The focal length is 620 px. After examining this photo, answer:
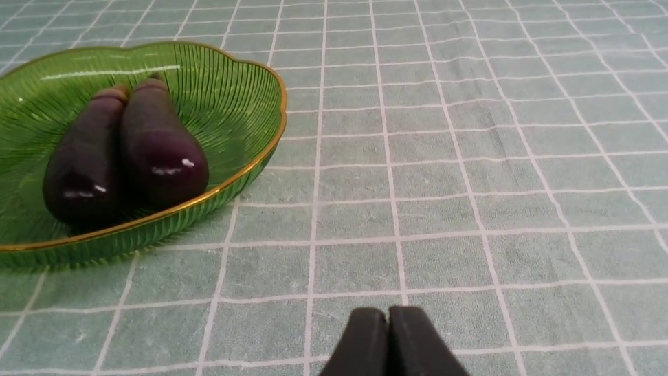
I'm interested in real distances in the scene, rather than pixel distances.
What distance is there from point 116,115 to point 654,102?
392 mm

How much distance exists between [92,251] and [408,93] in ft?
0.91

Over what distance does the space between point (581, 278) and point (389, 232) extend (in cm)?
10.7

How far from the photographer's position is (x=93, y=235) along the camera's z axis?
315 mm

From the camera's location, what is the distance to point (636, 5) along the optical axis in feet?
2.05

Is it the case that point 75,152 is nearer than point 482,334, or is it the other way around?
point 482,334

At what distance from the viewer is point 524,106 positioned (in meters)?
0.47

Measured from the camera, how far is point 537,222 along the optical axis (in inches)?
14.20

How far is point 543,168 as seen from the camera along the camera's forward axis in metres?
0.41

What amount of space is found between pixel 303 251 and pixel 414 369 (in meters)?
0.27

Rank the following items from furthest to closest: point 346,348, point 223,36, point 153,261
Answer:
point 223,36, point 153,261, point 346,348

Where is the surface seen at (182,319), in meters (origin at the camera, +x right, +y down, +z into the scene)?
(-0.076, 0.066, 0.317)

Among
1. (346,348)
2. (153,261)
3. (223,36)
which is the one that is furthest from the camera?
(223,36)

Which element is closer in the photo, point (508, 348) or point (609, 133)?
point (508, 348)

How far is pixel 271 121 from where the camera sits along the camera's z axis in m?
0.42

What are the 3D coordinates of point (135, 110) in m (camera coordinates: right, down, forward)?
(-0.130, -0.051, 0.418)

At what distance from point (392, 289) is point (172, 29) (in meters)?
0.43

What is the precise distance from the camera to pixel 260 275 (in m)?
0.34

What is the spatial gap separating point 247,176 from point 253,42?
0.925ft

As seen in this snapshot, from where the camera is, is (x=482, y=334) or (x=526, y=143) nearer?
(x=482, y=334)

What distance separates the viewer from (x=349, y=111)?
0.48 m

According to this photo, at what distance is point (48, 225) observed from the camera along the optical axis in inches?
15.18

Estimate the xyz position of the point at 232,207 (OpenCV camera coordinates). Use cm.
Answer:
(-6.3, 1.2, 39.0)
